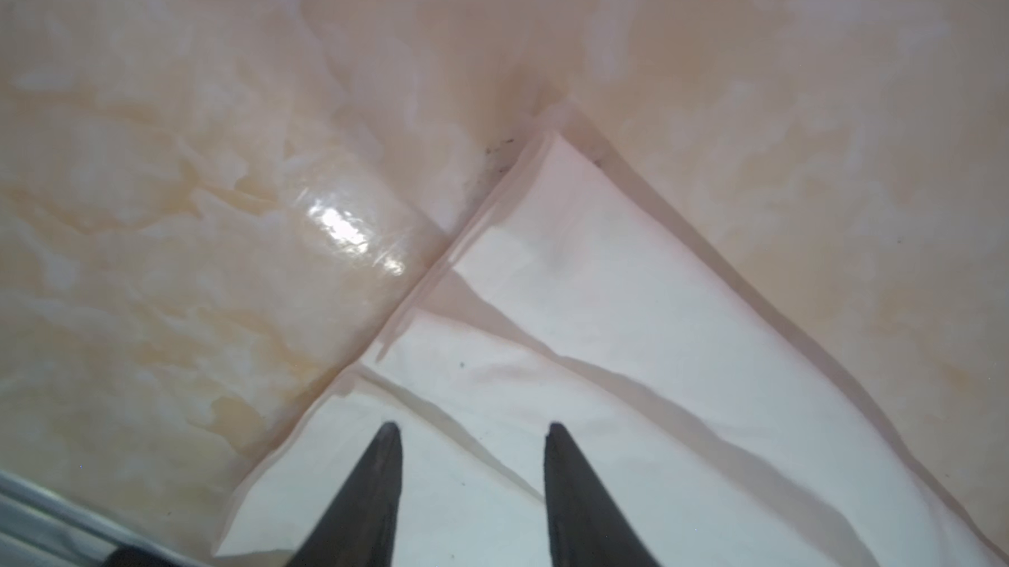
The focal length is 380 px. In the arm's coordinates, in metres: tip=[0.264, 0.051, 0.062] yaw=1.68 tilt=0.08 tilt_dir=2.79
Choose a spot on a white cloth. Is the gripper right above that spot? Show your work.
White cloth: pixel (568, 318)
Spot straight below the gripper: (463, 308)
Error right in the picture ≈ 0.042 m
Error up in the picture ≈ -0.004 m
Picture right, in the arm's axes = (cos(yaw), sin(yaw)) = (cos(1.68), sin(1.68)) = (-0.109, 0.994)
Picture up, in the arm's axes = (-sin(yaw), cos(yaw)) = (-0.994, -0.109)
Move = error right × picture right + error up × picture up = 0.042 × (-0.109, 0.994) + (-0.004) × (-0.994, -0.109) = (-0.001, 0.042) m
Target = tip + move = (0.264, 0.051) + (-0.001, 0.042) = (0.263, 0.093) m
Distance to move = √((-0.001)² + 0.042²) = 0.042 m
Lined up (within 0.02 m)? 0.042 ≥ 0.02, so no
